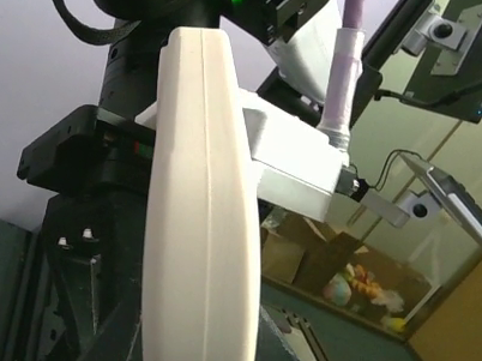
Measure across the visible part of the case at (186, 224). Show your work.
Physical size: about 1.6 cm
Opposite edges: (146, 222), (258, 228)
Size in the image = sqrt((258 - 146)^2 + (228 - 222)^2) = 112 px
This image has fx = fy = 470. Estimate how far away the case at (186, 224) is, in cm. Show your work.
Depth = focal length * physical size / size in the image = 470 * 1.6 / 112 = 6.7 cm
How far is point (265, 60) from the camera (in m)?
0.699
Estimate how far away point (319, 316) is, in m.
3.187
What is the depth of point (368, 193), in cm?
80.3
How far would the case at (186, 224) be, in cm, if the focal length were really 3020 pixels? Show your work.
Depth = focal length * physical size / size in the image = 3020 * 1.6 / 112 = 43.1 cm
